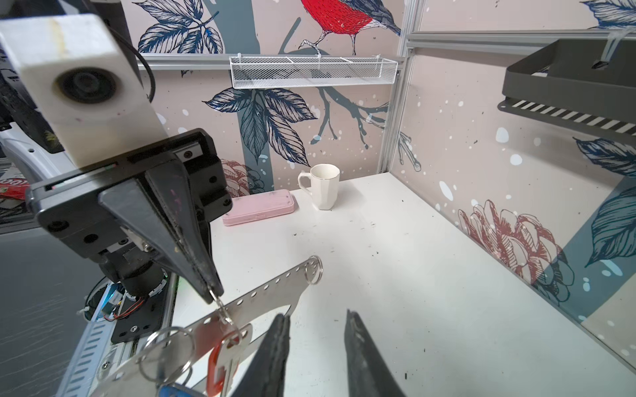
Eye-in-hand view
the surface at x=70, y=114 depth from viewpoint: 0.09 meters
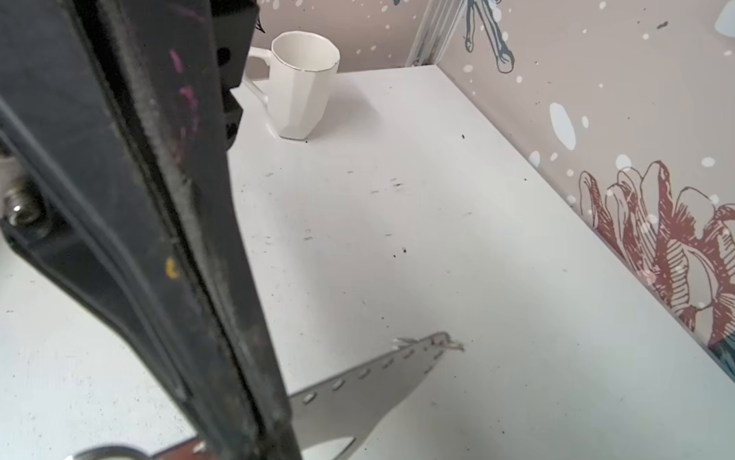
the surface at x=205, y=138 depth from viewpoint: 0.08 meters
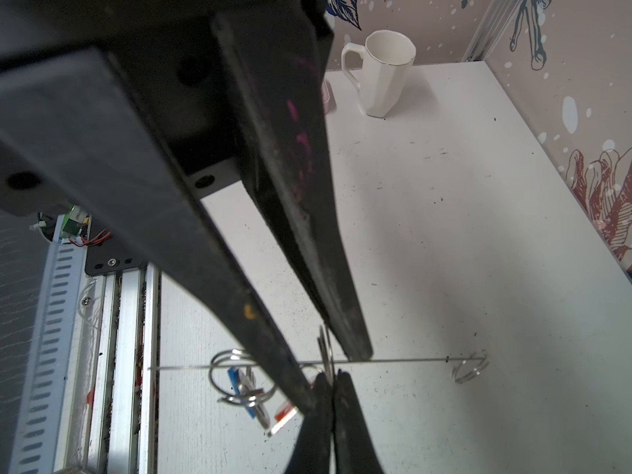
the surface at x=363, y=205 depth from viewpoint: 0.43 meters
